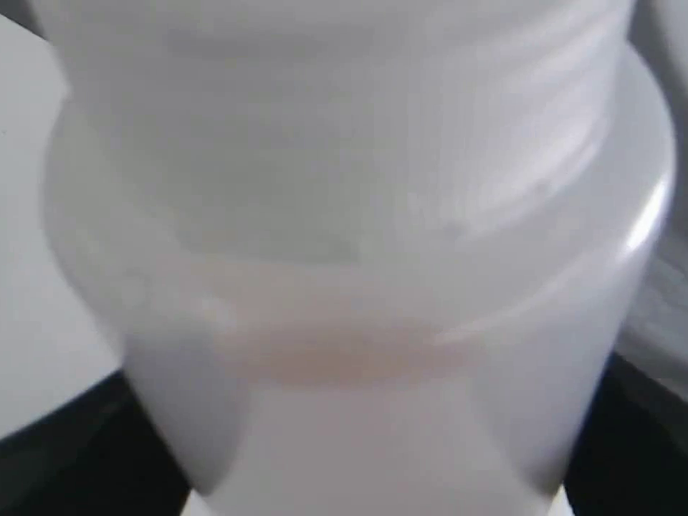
Which of the surface at [22, 242] and the surface at [19, 72] is the camera farther from?
The surface at [19, 72].
The surface at [61, 314] closer than 60 cm to the lens? Return a boolean.
True
In this picture, how far from the camera is the surface at [21, 127]? (in cm)
43.1 cm.
What depth does the camera see the surface at [82, 357] at? (in cm)
36.6 cm.
Estimate the distance from the camera to the surface at [57, 331]. (in cm)
36.9 cm.
How distant is the surface at [57, 331] from the surface at [22, 242]? (in cm)
6.1 cm.
Is the surface at [36, 197] more distant from the camera than 20 cm? Return a boolean.
True
For the log: distance between the surface at [19, 72] and the surface at [61, 314]? (in cm)
18.9 cm.
